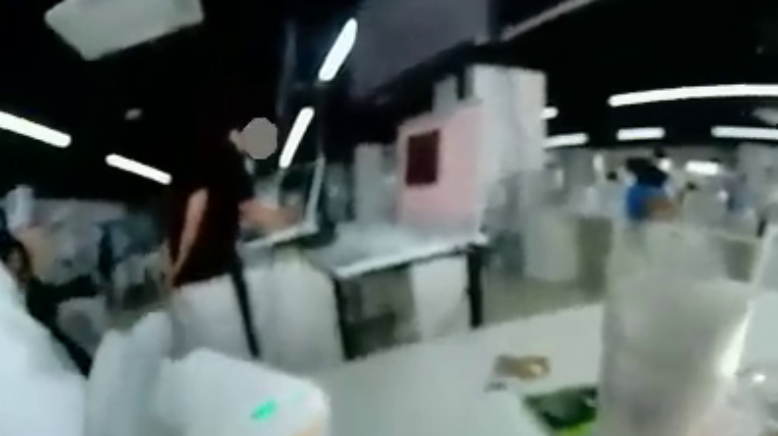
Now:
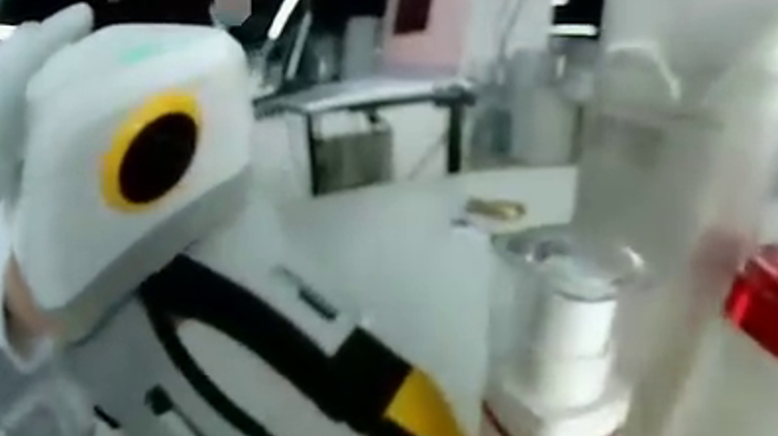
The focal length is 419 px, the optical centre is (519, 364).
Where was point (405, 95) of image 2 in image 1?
[426, 255]
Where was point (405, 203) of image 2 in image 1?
[438, 366]
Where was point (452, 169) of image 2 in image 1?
[476, 322]
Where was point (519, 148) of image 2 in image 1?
[531, 268]
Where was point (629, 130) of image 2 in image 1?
[623, 412]
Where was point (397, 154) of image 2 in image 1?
[416, 288]
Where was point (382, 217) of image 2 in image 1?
[420, 382]
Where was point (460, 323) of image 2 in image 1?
out of view
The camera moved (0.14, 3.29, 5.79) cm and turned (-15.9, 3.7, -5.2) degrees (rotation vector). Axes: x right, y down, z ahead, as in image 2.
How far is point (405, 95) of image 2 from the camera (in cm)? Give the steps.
Match in image 1: (426, 255)
Lens distortion: too large to triangulate
Estimated depth ~ 49.8 cm
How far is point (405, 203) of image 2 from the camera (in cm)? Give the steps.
Match in image 1: (438, 366)
Lens distortion: too large to triangulate
Estimated depth ~ 44.1 cm
